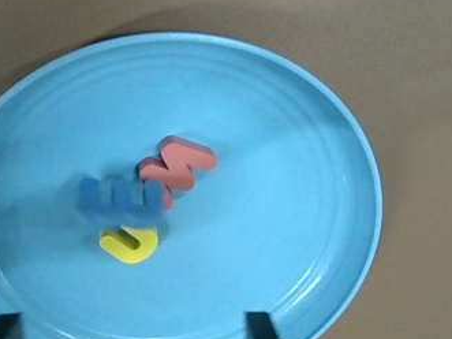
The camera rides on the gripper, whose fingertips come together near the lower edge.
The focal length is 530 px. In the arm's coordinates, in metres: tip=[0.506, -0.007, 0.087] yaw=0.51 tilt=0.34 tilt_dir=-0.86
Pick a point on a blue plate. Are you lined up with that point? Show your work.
Blue plate: pixel (303, 274)
Spot straight below the gripper: (130, 197)
Gap right in the image ≈ 0.087 m
Gap up in the image ≈ -0.056 m
Image right, in the arm's axes = (cos(yaw), sin(yaw)) = (cos(0.51), sin(0.51)) = (0.873, 0.488)
Image up, in the arm's axes = (-sin(yaw), cos(yaw)) = (-0.488, 0.873)
Move = gap right × image right + gap up × image up = 0.087 × (0.873, 0.488) + (-0.056) × (-0.488, 0.873) = (0.103, -0.006) m
Goal = tip + move = (0.506, -0.007) + (0.103, -0.006) = (0.609, -0.013) m
Length of the move = √(0.103² + (-0.006)²) = 0.103 m
Lined up (within 0.02 m)? 0.103 ≥ 0.02, so no
